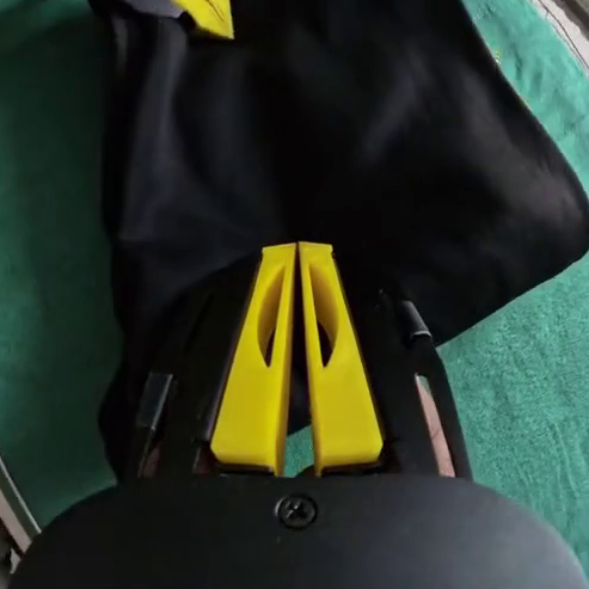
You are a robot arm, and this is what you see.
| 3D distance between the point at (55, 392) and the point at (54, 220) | 96 mm. |
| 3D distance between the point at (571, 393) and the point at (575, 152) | 260 mm. |
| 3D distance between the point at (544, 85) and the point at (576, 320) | 274 mm. |
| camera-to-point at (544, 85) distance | 274 mm. |
